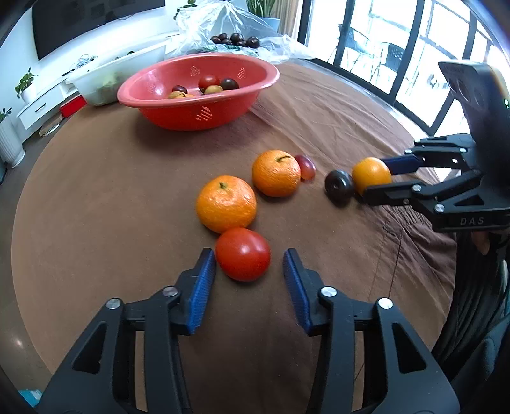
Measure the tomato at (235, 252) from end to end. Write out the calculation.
Real size ≈ 3.3 cm
Edges: (215, 244), (268, 266)
Size in pixels = √((268 - 215)² + (266 - 244)²) = 57 px
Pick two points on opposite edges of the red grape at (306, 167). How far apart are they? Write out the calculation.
Real size ≈ 2.5 cm
Edges: (303, 154), (310, 181)
Size in pixels = √((310 - 303)² + (181 - 154)²) = 28 px
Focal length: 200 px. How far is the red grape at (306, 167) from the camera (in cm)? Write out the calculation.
Distance = focal length · real size / size in pixels = 200 · 2.5 / 28 = 17.9 cm
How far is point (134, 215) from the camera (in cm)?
14.1
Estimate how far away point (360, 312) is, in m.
0.065
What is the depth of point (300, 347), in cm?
9.5
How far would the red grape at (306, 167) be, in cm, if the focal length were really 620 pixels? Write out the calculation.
Distance = focal length · real size / size in pixels = 620 · 2.5 / 28 = 55.4 cm
